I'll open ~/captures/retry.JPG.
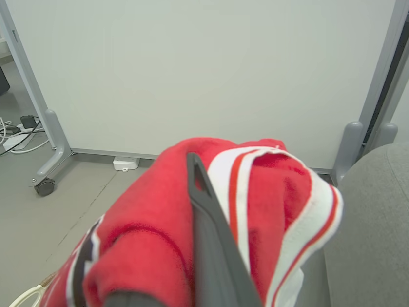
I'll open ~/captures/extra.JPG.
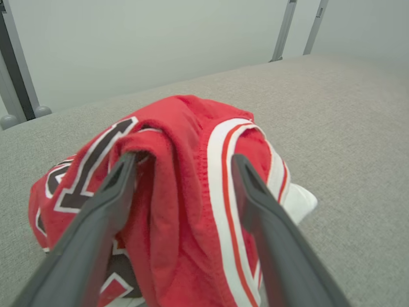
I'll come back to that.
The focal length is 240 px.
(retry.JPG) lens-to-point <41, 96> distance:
77.5 cm
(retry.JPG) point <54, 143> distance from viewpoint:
87.0 cm
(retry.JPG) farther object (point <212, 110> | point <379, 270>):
Point <212, 110>
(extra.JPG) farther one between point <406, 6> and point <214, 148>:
Point <406, 6>
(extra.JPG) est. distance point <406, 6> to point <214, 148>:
106.9 cm
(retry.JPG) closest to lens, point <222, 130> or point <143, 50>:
Point <143, 50>
